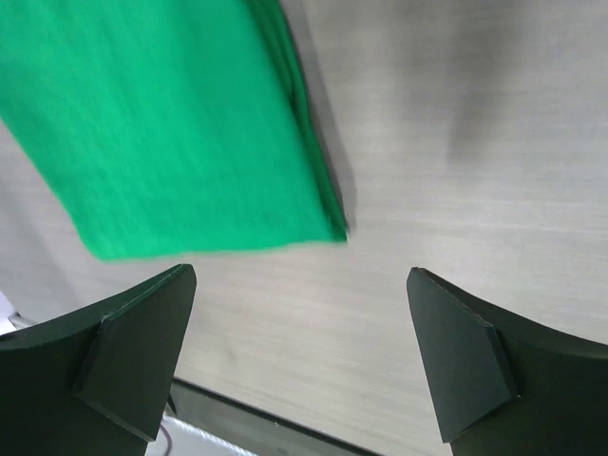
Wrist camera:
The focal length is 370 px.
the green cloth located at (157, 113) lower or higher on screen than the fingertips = higher
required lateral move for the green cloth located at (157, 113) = left
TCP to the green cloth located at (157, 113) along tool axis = 11.1 centimetres
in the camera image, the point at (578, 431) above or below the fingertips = below
